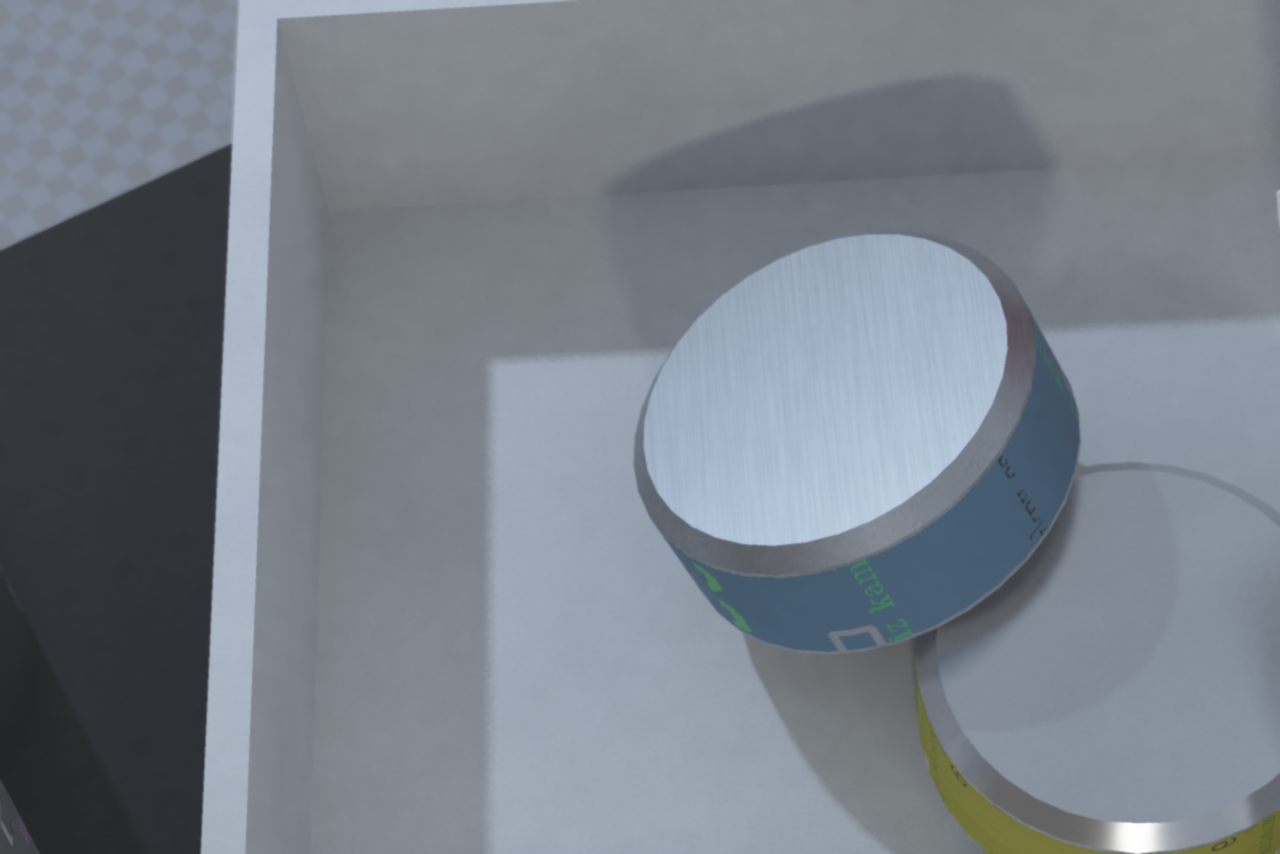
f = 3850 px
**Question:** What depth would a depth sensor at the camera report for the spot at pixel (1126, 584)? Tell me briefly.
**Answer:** Measured from the camera, the spot at pixel (1126, 584) is 75.3 centimetres away.

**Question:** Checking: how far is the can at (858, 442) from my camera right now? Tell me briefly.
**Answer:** The z-distance from the camera to the can at (858, 442) is 74.0 centimetres.

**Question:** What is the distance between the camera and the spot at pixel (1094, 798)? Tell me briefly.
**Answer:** The spot at pixel (1094, 798) has a depth from the camera of 73.0 centimetres.

